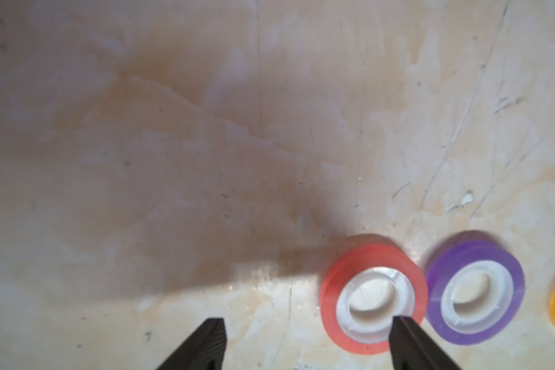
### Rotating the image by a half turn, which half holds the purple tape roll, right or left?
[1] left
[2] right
1

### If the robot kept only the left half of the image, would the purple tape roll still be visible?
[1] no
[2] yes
1

